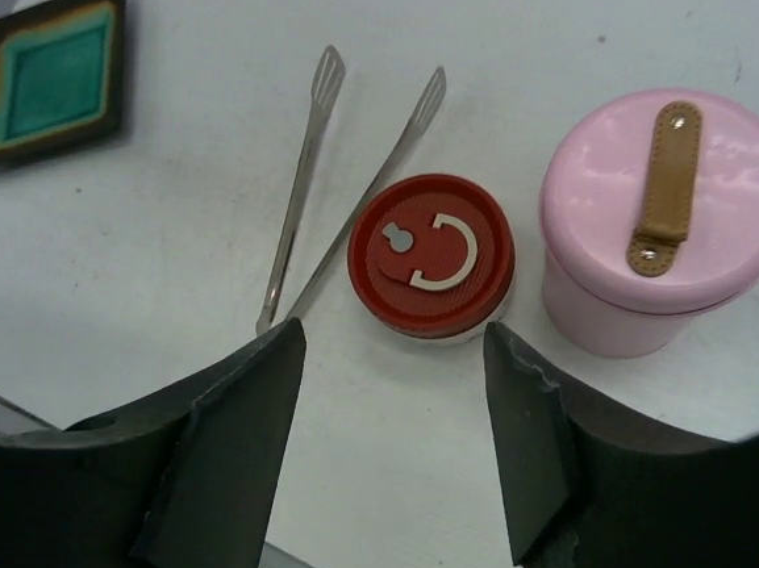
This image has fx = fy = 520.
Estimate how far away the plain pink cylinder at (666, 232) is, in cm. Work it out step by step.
True size ≈ 10.7 cm
Opposite edges: (589, 114), (716, 307)
Size in pixels = √((716 - 589)² + (307 - 114)²) = 231 px
Depth = focal length × true size / size in pixels = 520 × 10.7 / 231 = 24.1 cm
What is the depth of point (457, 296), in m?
0.34
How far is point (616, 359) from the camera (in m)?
0.37
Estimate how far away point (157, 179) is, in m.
0.51
